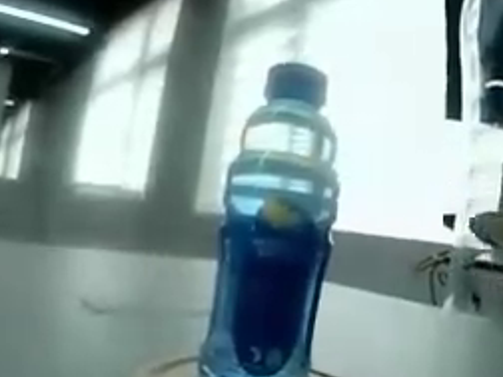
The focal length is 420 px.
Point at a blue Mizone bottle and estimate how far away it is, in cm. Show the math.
Pixel: (284, 184)
Edge pixels: (223, 228), (329, 244)
Apparent size = sqrt((329 - 223)^2 + (244 - 228)^2) = 107 px
Actual size: about 6.2 cm
Distance from the camera = focal length * actual size / apparent size = 420 * 6.2 / 107 = 24.3 cm
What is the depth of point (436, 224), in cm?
136.4
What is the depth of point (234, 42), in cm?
239.3
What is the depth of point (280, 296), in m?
0.23
